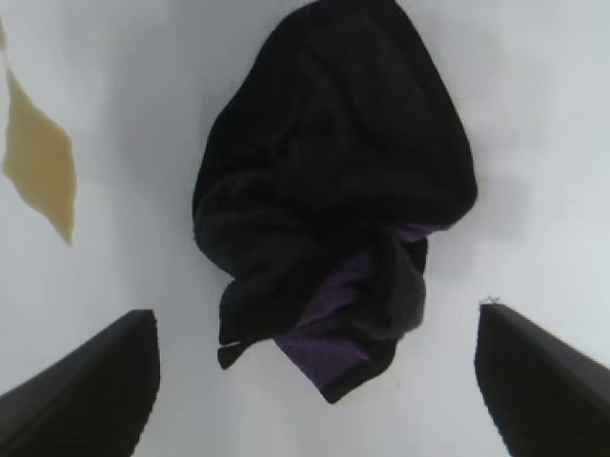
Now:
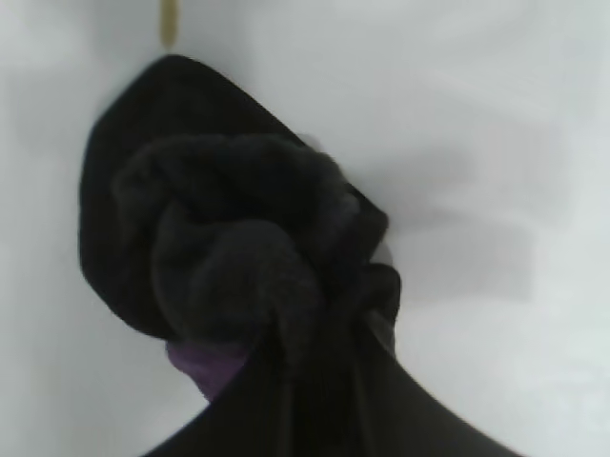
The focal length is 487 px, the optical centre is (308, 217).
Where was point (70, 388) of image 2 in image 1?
[18, 307]
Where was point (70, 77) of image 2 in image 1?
out of view
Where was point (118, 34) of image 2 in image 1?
out of view
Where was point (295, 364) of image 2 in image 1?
on the gripper
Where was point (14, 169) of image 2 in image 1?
out of view
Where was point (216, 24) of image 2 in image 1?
out of view
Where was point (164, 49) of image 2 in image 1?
out of view
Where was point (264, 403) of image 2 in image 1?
on the gripper
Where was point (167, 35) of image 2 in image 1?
out of view
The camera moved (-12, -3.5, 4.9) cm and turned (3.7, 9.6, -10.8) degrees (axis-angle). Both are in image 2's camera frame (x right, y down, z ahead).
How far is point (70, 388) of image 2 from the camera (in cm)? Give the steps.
Match in image 1: (18, 307)
Lens distortion: small
Without the rotation = (18, 307) rotated by (-3.7, -9.6, 10.8) degrees = (-128, 281)
Shift in x = -128 − 70 = -198 px
Pixels from centre = -128 − 308 = -436 px
Depth = (focal length × move right − pixels from centre × move ahead) / shift = (487 × (-12) − (-436) × 4.9) / (-198) = (-5844 − (-2136.4)) / (-198) = -3707.6 / (-198) = 18.7 cm
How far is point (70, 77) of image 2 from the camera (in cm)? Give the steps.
Match in image 1: out of view, so can't triangulate
Estimated depth ≈ 17.4 cm
